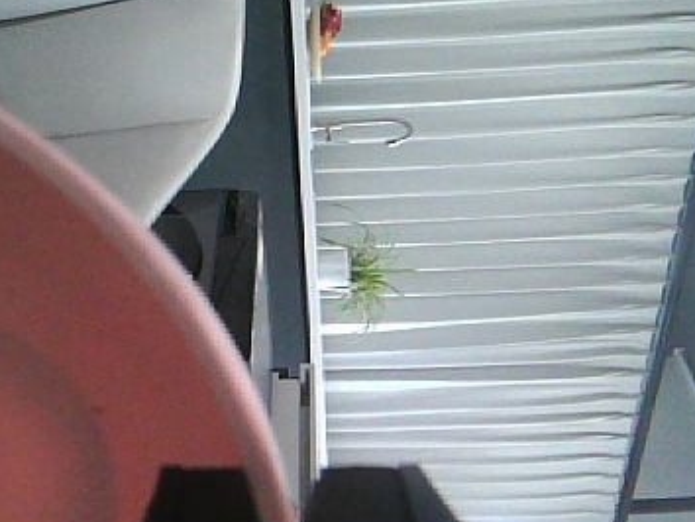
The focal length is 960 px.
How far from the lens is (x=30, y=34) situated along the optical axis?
1001mm

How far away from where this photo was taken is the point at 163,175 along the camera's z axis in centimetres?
105.8

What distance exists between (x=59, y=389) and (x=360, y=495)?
0.069 metres

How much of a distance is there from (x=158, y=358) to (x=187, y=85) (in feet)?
3.152

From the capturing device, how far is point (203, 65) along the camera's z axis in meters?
1.072

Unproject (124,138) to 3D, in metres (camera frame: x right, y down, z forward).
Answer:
(-0.245, -0.135, 1.053)

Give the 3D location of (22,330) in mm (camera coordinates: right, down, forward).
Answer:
(-53, 11, 154)

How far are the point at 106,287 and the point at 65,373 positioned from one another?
0.078ft

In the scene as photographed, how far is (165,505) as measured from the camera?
104 millimetres

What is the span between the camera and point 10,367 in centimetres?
15.7

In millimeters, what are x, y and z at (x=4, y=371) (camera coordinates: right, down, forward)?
(-57, 19, 158)

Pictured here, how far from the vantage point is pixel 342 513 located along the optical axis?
0.344 feet

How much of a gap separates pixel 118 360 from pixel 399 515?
60 mm

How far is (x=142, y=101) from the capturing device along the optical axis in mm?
1052

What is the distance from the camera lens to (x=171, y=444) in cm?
14.7

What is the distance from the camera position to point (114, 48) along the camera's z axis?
40.42 inches
